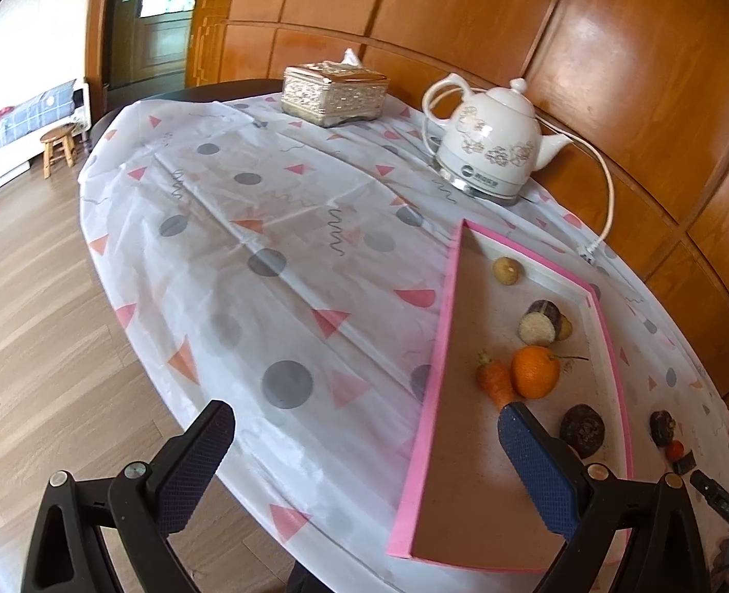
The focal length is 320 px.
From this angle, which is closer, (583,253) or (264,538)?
(583,253)

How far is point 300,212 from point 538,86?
48.6 centimetres

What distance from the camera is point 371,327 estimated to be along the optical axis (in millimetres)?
223

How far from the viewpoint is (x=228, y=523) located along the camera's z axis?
0.48 m

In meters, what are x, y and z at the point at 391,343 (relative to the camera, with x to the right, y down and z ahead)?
(0.018, 0.033, 0.217)

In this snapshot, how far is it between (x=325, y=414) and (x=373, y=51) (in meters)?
0.76

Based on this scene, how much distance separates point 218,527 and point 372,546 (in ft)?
1.84

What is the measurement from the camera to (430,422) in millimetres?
156

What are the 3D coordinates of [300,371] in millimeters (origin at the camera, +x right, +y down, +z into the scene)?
(-39, 46, 187)

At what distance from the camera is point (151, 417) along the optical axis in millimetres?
577

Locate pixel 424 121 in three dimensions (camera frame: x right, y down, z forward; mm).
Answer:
(103, -306, 484)

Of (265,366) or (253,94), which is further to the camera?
(253,94)

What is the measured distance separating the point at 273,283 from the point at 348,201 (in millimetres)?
147

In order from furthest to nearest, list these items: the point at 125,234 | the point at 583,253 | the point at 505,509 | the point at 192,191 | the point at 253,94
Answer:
1. the point at 253,94
2. the point at 583,253
3. the point at 192,191
4. the point at 125,234
5. the point at 505,509

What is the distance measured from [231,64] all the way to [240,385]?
1.28 meters

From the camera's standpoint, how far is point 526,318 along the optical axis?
24.4cm

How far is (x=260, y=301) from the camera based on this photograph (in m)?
0.21

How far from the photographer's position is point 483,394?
0.20m

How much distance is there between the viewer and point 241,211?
27.5 centimetres

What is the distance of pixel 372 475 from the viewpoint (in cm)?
15.7

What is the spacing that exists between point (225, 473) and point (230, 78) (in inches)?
51.95

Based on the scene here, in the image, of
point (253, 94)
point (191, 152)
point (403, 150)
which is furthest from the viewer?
point (253, 94)

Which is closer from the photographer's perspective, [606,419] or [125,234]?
[606,419]
